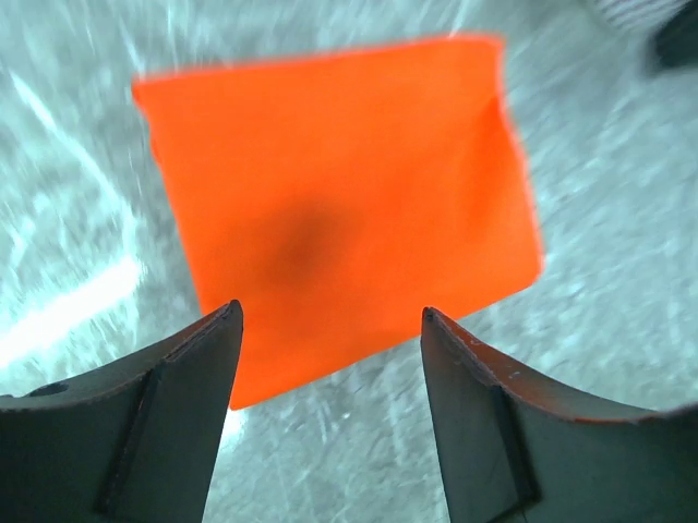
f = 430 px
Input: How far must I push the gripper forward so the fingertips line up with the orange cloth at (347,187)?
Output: approx. 13.7 cm
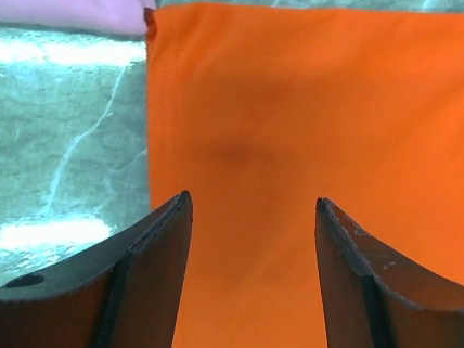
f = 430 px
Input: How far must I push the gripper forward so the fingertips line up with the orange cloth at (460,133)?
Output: approx. 12.0 cm
